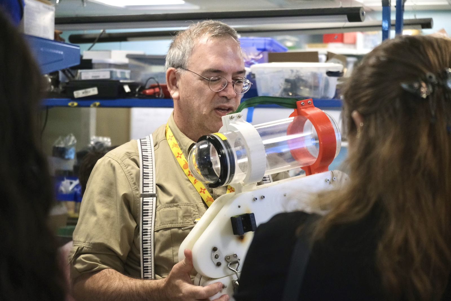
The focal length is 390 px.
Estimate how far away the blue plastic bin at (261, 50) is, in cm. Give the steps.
Edges: (241, 50), (287, 50)
Real size: about 27.6 cm
Size in pixels = 287 - 241 = 46 px
Distance = focal length * real size / size in pixels = 390 * 27.6 / 46 = 234.0 cm
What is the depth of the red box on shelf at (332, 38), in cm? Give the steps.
Edges: (323, 38), (343, 37)
Real size: about 22.1 cm
Size in pixels = sqrt((343 - 323)^2 + (38 - 37)^2) = 20 px
Distance = focal length * real size / size in pixels = 390 * 22.1 / 20 = 430.9 cm
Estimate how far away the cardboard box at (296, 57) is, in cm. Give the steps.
Edges: (268, 56), (318, 56)
Real size: about 29.0 cm
Size in pixels = 318 - 268 = 50 px
Distance = focal length * real size / size in pixels = 390 * 29.0 / 50 = 226.2 cm
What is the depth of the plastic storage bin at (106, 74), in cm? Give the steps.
Edges: (77, 73), (130, 74)
Real size: about 32.5 cm
Size in pixels = sqrt((130 - 77)^2 + (74 - 73)^2) = 53 px
Distance = focal length * real size / size in pixels = 390 * 32.5 / 53 = 239.2 cm
